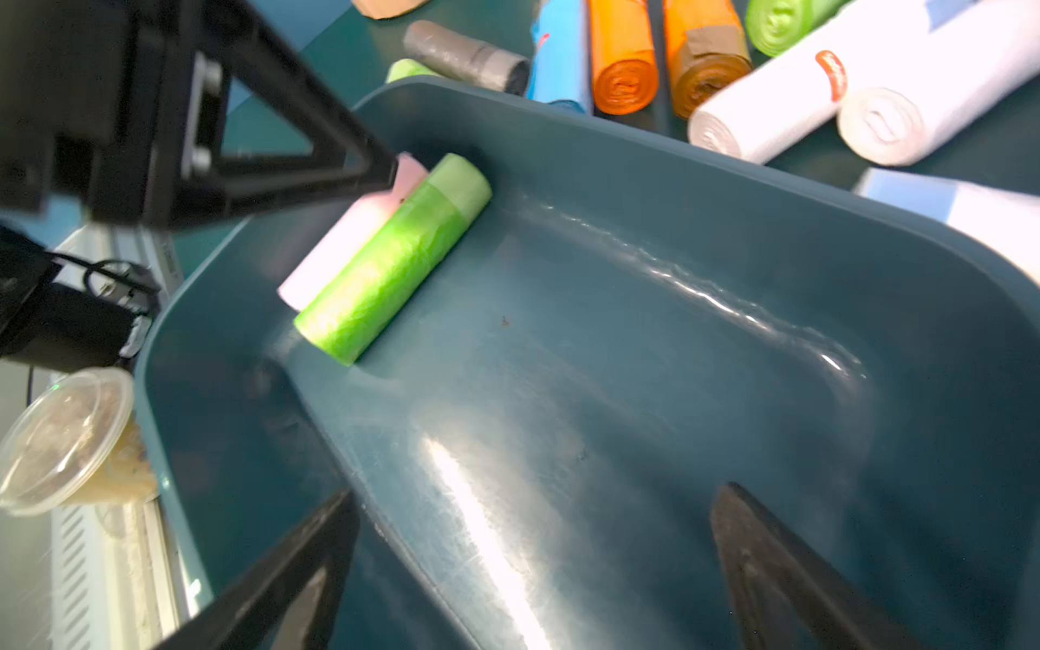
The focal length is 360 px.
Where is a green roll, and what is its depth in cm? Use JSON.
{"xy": [352, 310], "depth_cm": 22.9}
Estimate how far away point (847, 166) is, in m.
0.21
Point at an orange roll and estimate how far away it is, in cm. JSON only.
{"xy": [709, 59], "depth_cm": 22.5}
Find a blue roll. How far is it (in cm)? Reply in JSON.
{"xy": [561, 86], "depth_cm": 25.7}
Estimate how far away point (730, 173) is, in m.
0.14
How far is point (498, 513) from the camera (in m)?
0.19
